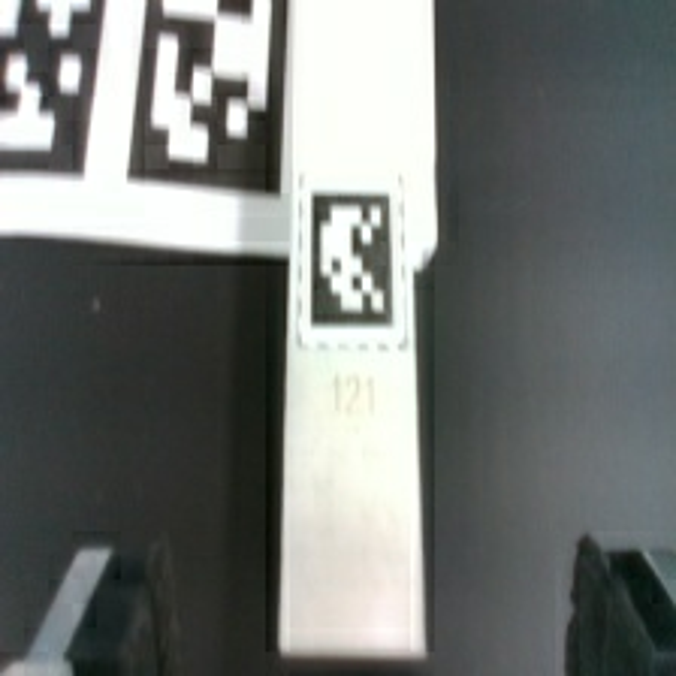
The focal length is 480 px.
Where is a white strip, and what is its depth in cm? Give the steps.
Pixel: (113, 110)
Edge pixels: (97, 88), (133, 92)
Apparent size = √((133 − 97)² + (92 − 88)²) = 36 px
Actual size ≈ 1.2 cm
Distance = focal length × actual size ÷ apparent size = 480 × 1.2 ÷ 36 = 16.0 cm
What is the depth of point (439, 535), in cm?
13.5
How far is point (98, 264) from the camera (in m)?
0.147
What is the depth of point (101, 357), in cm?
14.2
